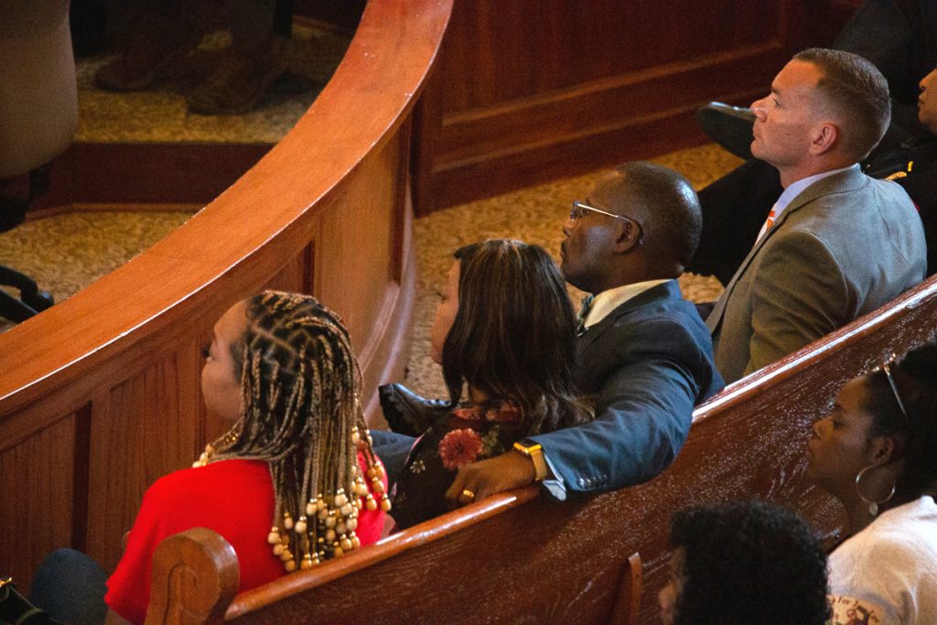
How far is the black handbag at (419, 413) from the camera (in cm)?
1206.3
